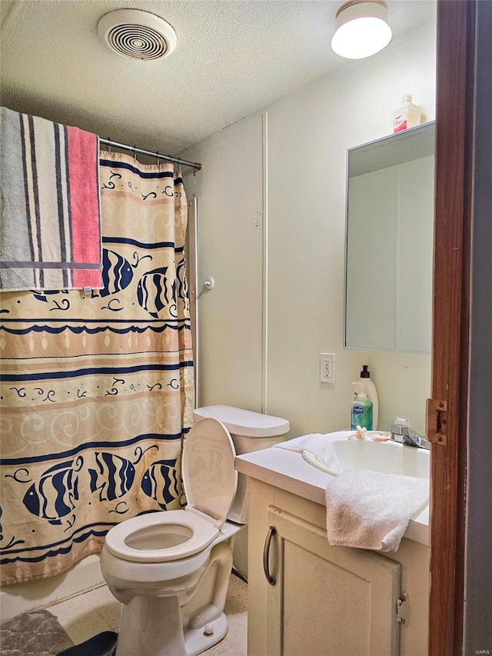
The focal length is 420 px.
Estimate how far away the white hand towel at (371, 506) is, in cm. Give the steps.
Edges: (325, 501), (428, 501)
Actual span: about 23.3 cm
Apparent span = 428 - 325 = 103 px
Depth = focal length * actual span / apparent span = 420 * 23.3 / 103 = 95.0 cm
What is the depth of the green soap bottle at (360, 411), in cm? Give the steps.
Edges: (356, 391), (355, 430)
Actual span: about 13.7 cm
Apparent span = sqrt((356 - 355)^2 + (430 - 391)^2) = 39 px
Depth = focal length * actual span / apparent span = 420 * 13.7 / 39 = 147.5 cm
